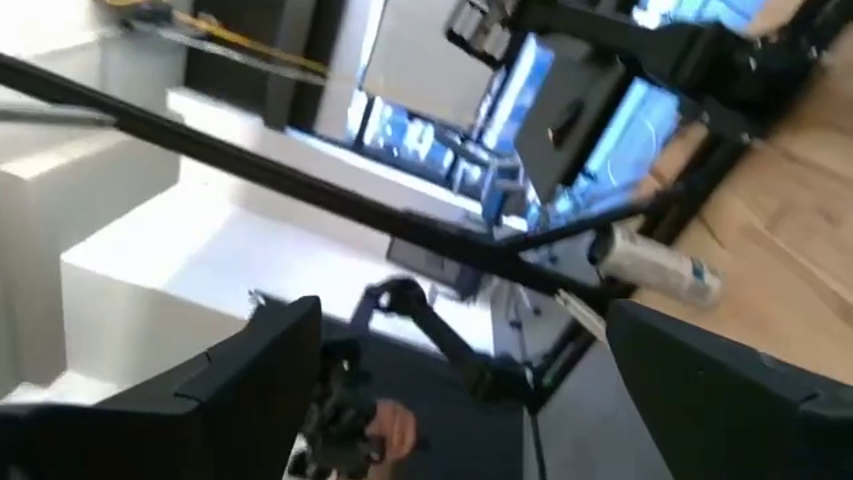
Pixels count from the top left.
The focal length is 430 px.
width of the white can ... 5.4 cm
the white can end-to-end length ... 16.1 cm
